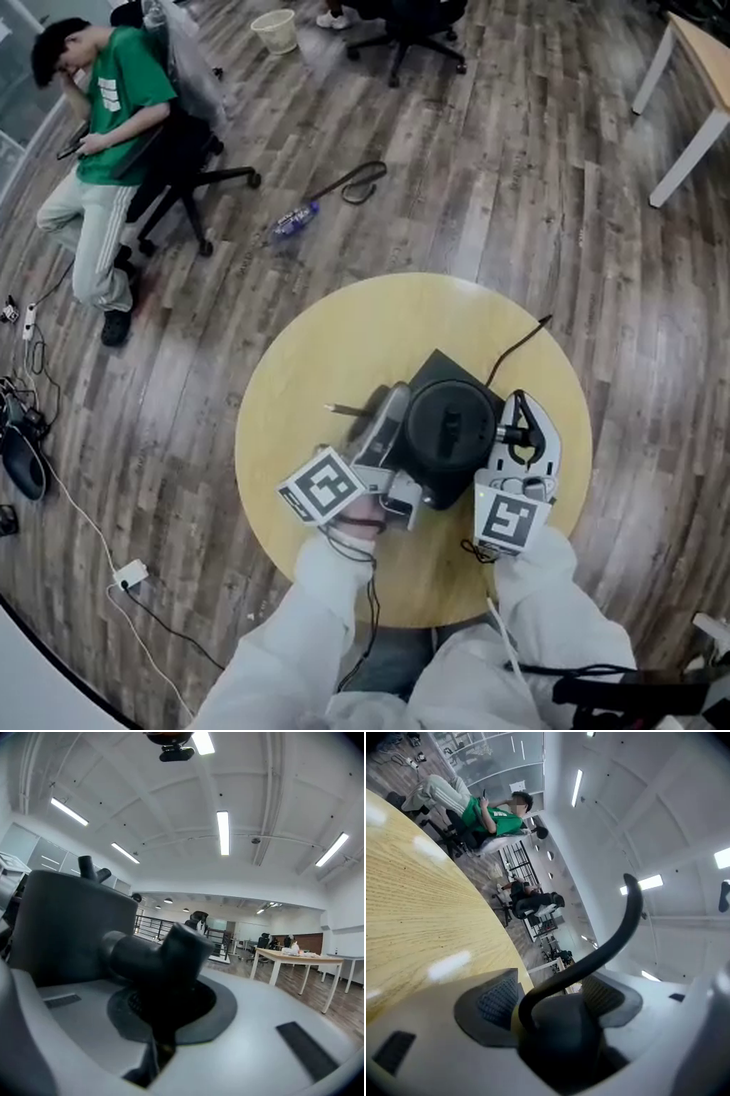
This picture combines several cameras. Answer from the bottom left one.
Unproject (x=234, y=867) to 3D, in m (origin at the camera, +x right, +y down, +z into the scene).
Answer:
(2.045, -1.787, 3.773)

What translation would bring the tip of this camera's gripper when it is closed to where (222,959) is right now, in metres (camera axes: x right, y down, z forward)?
(1.386, 1.502, 3.298)

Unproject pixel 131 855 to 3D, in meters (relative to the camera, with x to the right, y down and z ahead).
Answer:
(-1.932, -2.264, 3.538)

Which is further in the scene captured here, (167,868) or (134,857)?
(167,868)

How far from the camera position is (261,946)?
3.533m

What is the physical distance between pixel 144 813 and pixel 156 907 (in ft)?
15.005

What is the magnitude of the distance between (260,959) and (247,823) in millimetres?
5023

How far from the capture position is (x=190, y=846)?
12.186ft

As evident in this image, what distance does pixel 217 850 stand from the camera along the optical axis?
3585mm

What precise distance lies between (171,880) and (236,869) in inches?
108.31

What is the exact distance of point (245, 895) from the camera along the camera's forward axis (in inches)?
138.69

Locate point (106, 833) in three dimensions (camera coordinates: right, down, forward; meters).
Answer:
(-3.065, -3.334, 3.144)

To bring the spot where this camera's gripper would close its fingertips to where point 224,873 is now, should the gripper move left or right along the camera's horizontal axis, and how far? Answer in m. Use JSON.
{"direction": "right", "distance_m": 1.673}

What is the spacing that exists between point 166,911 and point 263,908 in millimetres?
5523

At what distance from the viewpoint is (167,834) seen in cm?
329.0

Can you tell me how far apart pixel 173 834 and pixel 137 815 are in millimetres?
1409

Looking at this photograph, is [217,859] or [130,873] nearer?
[217,859]

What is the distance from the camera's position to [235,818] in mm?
2159

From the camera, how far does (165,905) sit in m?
6.145

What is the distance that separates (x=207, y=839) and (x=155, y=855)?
249.7 cm

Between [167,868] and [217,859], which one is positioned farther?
[167,868]

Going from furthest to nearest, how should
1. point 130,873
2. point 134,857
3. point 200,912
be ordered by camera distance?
point 130,873
point 134,857
point 200,912

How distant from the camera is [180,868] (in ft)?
15.108

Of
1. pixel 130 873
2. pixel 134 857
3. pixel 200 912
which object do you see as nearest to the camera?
pixel 200 912

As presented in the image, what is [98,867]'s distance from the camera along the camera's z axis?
3.667 metres

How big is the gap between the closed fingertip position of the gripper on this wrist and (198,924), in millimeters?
1839

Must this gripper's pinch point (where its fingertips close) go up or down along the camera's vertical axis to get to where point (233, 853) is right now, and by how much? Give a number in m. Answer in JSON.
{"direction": "up", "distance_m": 2.258}
